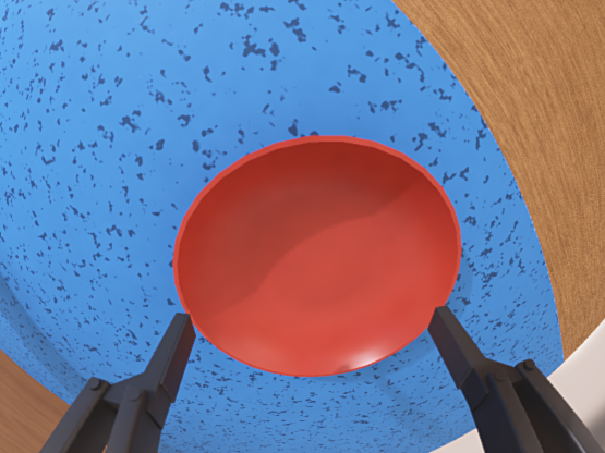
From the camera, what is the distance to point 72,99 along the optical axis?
135 mm

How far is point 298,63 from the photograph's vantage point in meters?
0.141

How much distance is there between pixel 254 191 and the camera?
0.159 meters

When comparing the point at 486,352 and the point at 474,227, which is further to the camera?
the point at 486,352

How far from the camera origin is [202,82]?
0.142 meters

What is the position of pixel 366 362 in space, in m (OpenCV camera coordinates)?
(0.053, 0.110, 0.204)

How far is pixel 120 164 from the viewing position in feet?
0.525

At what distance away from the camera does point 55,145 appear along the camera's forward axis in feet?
0.483

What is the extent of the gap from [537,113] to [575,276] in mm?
1588

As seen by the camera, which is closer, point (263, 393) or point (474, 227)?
point (474, 227)

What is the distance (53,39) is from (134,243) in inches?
6.94

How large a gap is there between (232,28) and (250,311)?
0.640 feet

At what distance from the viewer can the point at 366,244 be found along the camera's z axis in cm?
19.1

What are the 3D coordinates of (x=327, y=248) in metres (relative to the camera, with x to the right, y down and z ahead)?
(0.017, 0.015, 0.191)

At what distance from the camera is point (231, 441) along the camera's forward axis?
14.04 inches

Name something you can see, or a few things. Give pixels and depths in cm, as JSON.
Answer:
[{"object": "bowl", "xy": [317, 255], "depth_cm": 19.3}]

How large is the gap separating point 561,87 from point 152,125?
1.825 meters

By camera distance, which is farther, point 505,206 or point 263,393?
point 263,393
